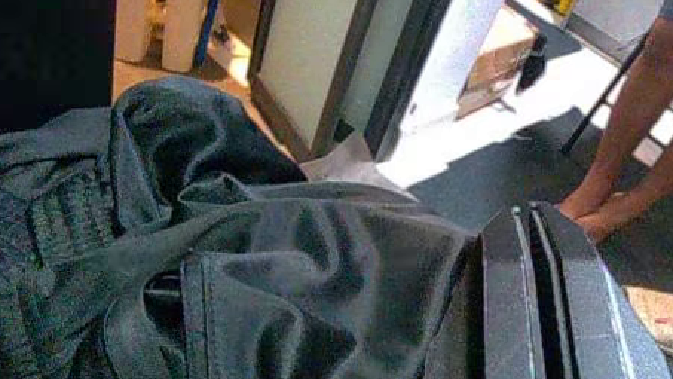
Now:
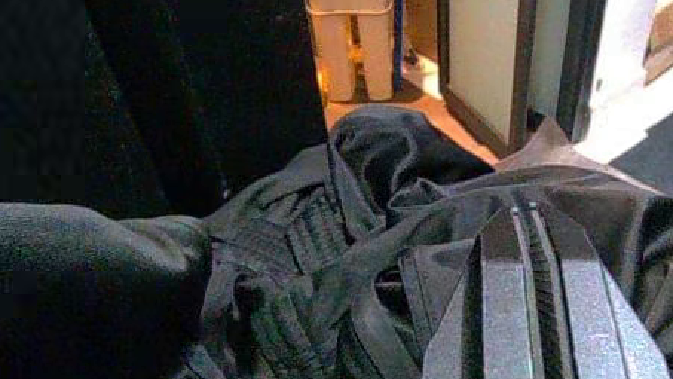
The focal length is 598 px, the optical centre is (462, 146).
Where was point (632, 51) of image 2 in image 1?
[450, 84]
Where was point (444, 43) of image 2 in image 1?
[264, 29]
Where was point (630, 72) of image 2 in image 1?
[444, 104]
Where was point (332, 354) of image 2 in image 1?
[63, 370]
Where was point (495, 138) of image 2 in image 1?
[298, 141]
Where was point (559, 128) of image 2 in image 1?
[365, 144]
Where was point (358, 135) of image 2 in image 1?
[156, 109]
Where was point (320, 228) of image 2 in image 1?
[79, 209]
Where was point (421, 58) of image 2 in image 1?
[233, 38]
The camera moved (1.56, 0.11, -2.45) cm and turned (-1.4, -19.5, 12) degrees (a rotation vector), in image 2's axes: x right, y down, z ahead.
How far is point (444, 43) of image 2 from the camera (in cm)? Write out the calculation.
Same point in image 1: (264, 29)
Lens distortion: small
Corrected for the turn = (264, 29) rotated by (1.4, 19.5, -12) degrees = (452, 42)
Parallax in x = 452 - 444 = 8 px, too small to triangulate
Depth ≈ 125.9 cm
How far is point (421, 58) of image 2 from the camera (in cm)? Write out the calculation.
Same point in image 1: (233, 38)
Lens distortion: small
Corrected for the turn = (233, 38) rotated by (1.4, 19.5, -12) degrees = (428, 57)
Parallax in x = 428 - 421 = 7 px, too small to triangulate
Depth ≈ 153.3 cm
